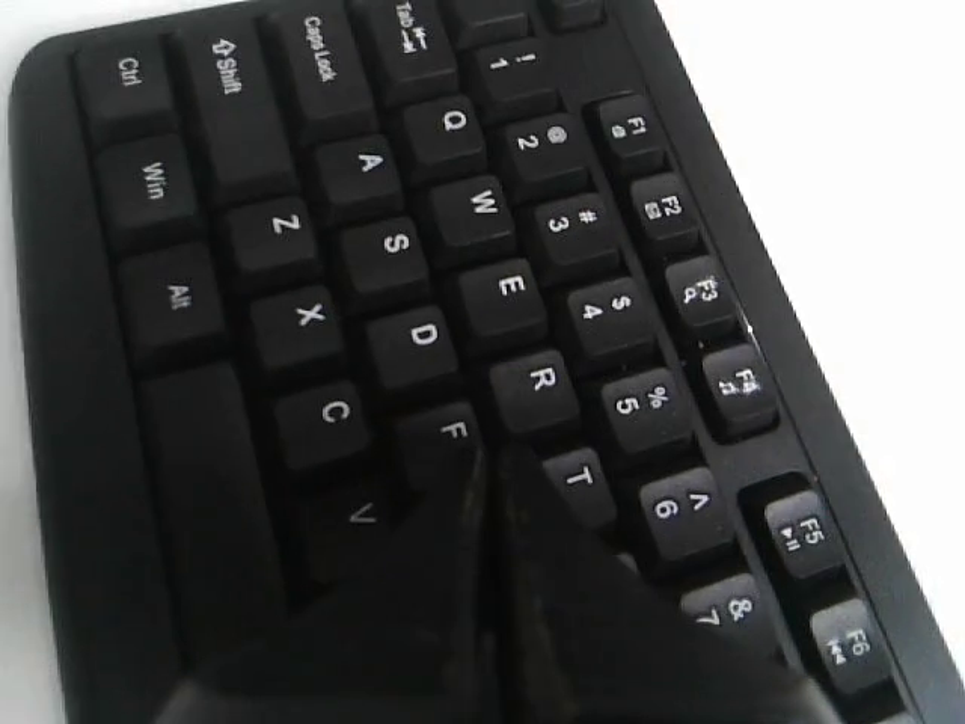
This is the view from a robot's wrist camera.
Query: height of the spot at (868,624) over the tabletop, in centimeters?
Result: Approximately 2.5 cm.
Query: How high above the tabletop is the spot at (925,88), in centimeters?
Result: Approximately 0.0 cm.
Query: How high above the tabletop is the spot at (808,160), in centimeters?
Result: Approximately 0.0 cm.
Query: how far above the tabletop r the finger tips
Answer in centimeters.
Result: Approximately 2.8 cm.
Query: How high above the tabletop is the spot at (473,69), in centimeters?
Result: Approximately 2.3 cm.
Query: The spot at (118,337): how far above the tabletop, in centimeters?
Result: Approximately 1.7 cm.
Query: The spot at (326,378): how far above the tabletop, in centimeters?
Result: Approximately 2.0 cm.
